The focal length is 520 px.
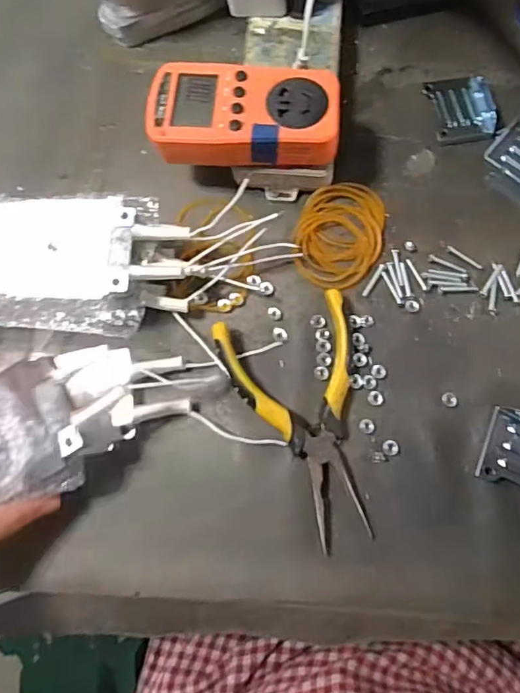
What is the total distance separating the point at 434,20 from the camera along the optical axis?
0.41 meters

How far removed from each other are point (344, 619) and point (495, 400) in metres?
0.16

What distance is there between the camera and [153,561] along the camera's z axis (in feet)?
1.11

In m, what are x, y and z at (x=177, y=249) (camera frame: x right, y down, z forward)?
(-0.059, -0.072, 0.375)

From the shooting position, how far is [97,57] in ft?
1.40

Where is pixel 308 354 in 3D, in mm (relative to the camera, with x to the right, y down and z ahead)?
(34, 4, 355)

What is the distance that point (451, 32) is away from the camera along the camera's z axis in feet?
1.34

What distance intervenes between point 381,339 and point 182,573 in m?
0.19

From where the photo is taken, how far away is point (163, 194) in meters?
0.39

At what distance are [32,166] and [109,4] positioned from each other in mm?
147

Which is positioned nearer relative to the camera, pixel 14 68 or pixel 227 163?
pixel 227 163

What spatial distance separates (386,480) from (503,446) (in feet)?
0.25

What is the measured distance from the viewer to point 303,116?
32.1cm

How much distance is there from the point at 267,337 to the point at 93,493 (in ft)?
0.47

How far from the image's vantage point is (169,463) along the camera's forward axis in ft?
1.15

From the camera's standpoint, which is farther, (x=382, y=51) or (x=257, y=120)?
(x=382, y=51)

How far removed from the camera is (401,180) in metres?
0.38

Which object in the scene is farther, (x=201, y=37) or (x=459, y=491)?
(x=201, y=37)

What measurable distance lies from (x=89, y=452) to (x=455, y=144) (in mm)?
344

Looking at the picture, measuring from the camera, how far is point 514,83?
0.39 meters

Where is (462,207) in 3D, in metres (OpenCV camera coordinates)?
(0.156, -0.108, 0.375)
